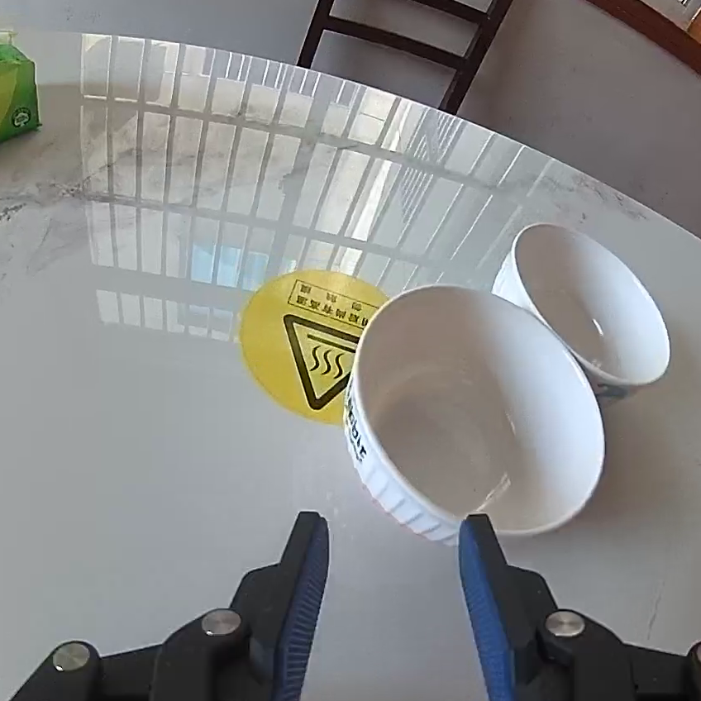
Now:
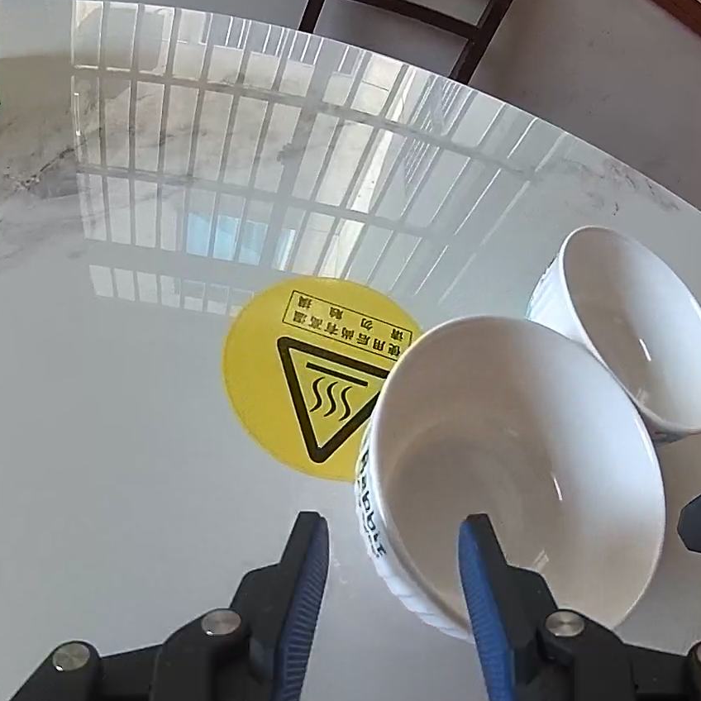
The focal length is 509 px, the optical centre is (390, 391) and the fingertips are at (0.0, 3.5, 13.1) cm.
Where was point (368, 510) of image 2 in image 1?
[359, 445]
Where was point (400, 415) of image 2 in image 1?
[376, 369]
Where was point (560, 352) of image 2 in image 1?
[509, 316]
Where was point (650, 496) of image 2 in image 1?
[592, 436]
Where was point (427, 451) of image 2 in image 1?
[402, 400]
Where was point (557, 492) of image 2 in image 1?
[514, 434]
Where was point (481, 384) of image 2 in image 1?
[443, 344]
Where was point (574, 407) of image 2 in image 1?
[524, 363]
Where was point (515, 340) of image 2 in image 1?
[469, 306]
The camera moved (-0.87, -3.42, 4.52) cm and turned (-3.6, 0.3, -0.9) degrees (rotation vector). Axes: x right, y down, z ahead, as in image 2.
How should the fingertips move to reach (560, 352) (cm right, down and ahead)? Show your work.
Same point in image 1: (509, 316)
Lens distortion: small
With the camera's turn undone = (509, 316) rotated by (3.6, -0.3, 0.9) degrees = (509, 285)
Shift in y = 285 - 352 = -67 px
Pixels from centre = 285 - 391 = -106 px
Depth = (focal length · move down - pixels from centre · move ahead) / shift = (509 · (-3.42) - (-106) · 4.52) / (-67) = (-1740.78 - (-479.12)) / (-67) = -1261.66 / (-67) = 18.8 cm
Right of the camera ≈ 6.6 cm
Down from the camera ≈ -1.5 cm
From the fingertips = (right, down, depth) - fingertips = (6.6, -1.5, 18.8) - (0.0, 3.5, 13.1) = (6.6, -5.0, 5.7) cm
Would the fingertips close on that exact spot? no
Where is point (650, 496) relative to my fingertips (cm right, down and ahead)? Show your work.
Same point in image 1: (592, 436)
Lens distortion: too large to triangulate
Depth ≈ 16.6 cm
Right of the camera ≈ 9.5 cm
Down from the camera ≈ 3.8 cm
From the fingertips = (right, down, depth) - fingertips = (9.5, 3.8, 16.6) - (0.0, 3.5, 13.1) = (9.5, 0.3, 3.5) cm
Would the fingertips close on that exact spot? no
